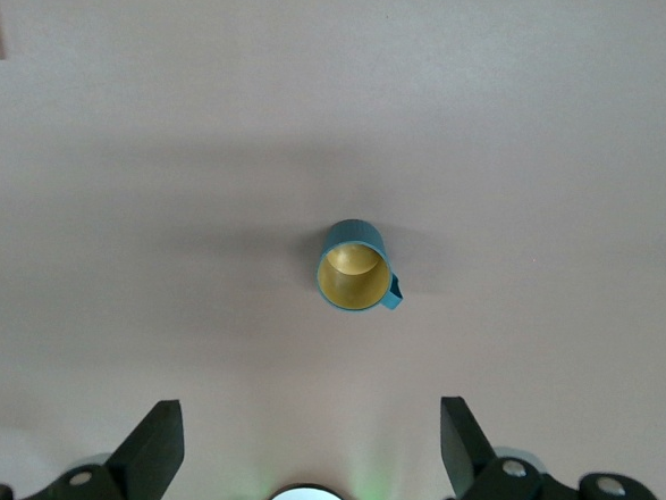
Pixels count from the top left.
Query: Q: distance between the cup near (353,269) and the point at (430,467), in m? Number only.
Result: 0.344
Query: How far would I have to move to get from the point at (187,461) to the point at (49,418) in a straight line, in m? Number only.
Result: 0.219
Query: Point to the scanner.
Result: No scanner in view
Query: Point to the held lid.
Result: Not in frame
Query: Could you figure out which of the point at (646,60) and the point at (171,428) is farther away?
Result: point at (646,60)
